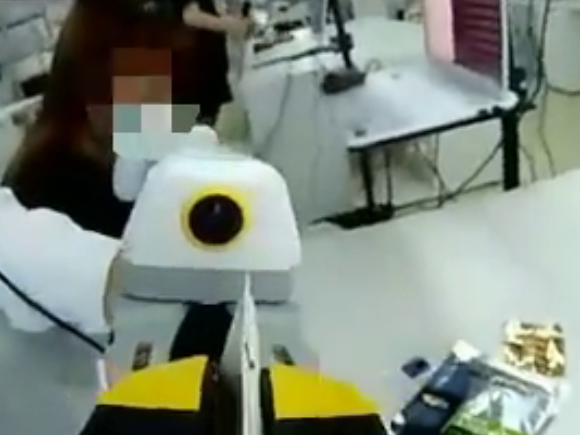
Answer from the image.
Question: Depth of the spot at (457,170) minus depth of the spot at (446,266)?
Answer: Approximately 1.65 m.

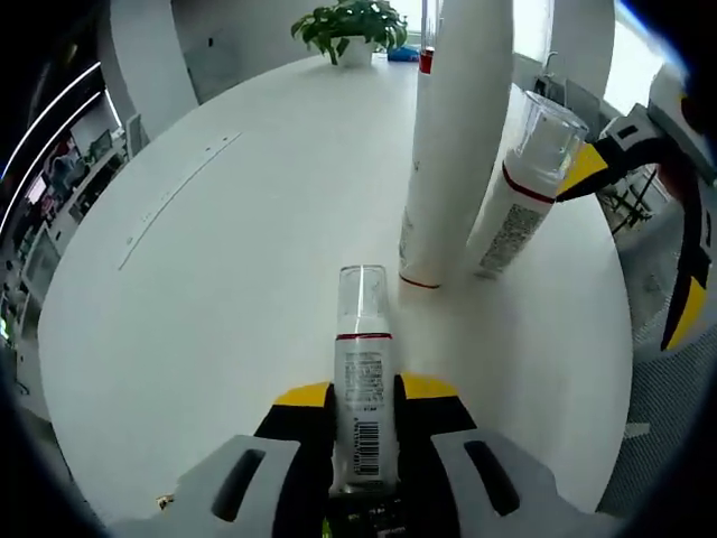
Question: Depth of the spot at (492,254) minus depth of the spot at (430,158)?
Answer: Approximately 0.06 m.

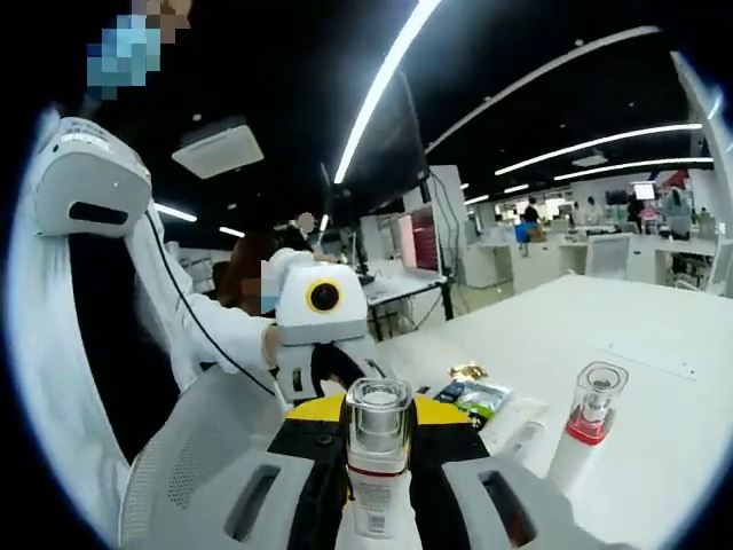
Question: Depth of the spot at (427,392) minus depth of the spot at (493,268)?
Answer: Approximately -3.39 m.

